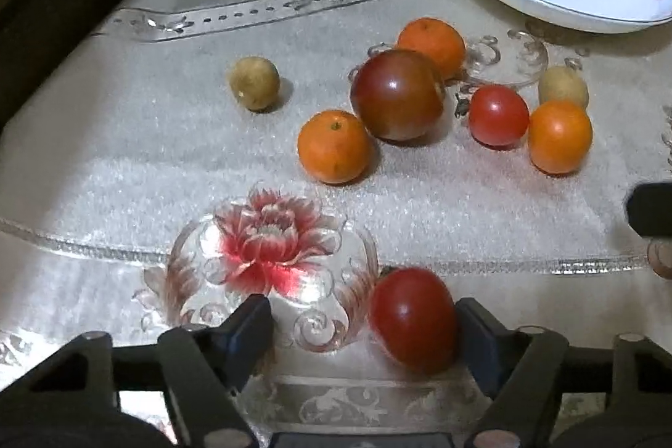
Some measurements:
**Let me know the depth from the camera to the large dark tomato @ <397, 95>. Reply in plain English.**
The range from the camera to the large dark tomato @ <397, 95> is 0.187 m.

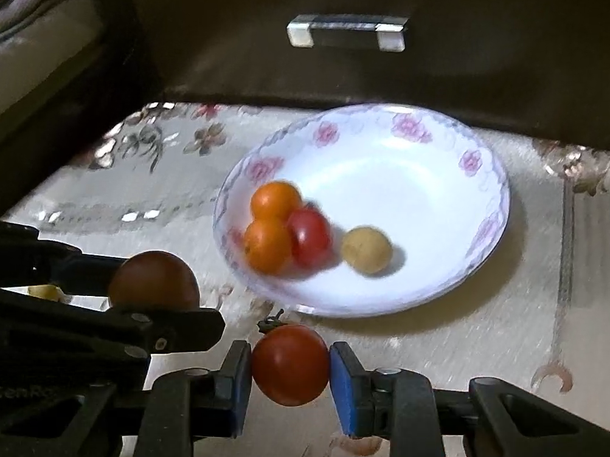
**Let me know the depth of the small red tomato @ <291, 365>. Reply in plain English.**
The range from the camera to the small red tomato @ <291, 365> is 0.131 m.

